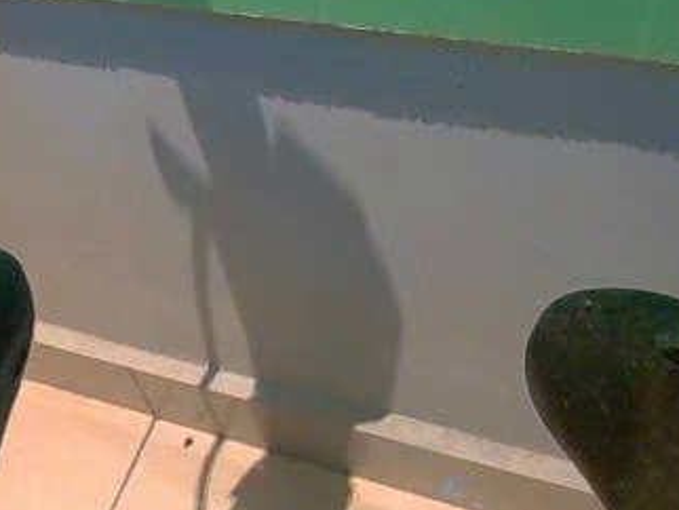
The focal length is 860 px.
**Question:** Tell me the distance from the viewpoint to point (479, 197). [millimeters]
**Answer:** 426 mm

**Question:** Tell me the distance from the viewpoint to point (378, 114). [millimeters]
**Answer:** 401 mm

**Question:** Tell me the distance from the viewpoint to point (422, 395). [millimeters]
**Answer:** 625 mm

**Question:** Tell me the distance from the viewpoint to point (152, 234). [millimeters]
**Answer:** 552 mm

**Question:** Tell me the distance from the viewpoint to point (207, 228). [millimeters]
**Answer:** 526 mm

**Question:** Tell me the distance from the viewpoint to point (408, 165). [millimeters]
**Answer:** 424 mm

